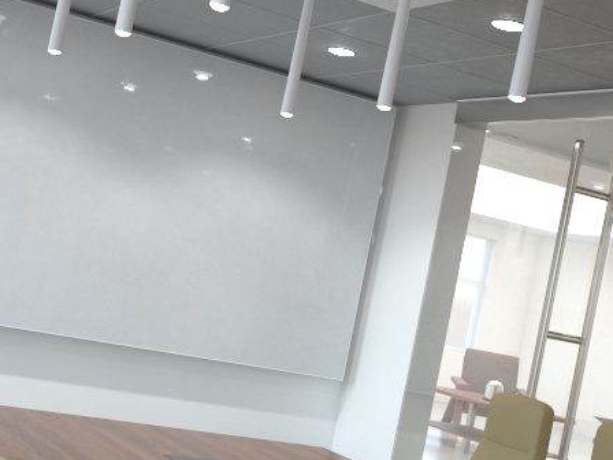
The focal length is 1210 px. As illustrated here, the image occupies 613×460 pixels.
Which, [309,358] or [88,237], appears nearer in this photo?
[88,237]

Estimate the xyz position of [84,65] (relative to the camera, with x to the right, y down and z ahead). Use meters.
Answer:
(-1.74, -1.29, 9.47)

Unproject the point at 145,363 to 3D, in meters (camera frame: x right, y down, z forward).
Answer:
(-1.34, 1.11, 10.07)

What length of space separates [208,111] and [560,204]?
9.79 ft

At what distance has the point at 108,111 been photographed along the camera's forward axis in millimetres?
9586

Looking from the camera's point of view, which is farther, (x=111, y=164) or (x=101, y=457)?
(x=111, y=164)

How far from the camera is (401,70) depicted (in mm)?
9393

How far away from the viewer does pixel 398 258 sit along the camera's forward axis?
10615 millimetres

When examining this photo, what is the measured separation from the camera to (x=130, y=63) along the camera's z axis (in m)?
9.65

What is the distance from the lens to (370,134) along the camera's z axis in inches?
423

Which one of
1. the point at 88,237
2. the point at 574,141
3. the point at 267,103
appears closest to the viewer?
the point at 574,141

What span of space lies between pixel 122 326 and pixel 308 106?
2474 mm

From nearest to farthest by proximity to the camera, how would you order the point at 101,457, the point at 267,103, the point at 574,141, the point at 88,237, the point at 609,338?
the point at 101,457 < the point at 609,338 < the point at 574,141 < the point at 88,237 < the point at 267,103

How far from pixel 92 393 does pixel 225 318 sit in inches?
49.7

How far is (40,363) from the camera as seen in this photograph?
9639mm

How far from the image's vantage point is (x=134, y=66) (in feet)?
31.7

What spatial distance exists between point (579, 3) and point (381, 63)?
284cm

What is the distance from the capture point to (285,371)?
10698 mm

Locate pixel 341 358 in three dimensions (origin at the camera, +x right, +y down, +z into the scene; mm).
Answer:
(306, 1131, 10717)

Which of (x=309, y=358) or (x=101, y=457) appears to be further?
(x=309, y=358)

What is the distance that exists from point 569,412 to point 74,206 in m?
4.06

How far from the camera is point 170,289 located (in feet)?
32.5

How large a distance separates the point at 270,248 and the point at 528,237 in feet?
7.63
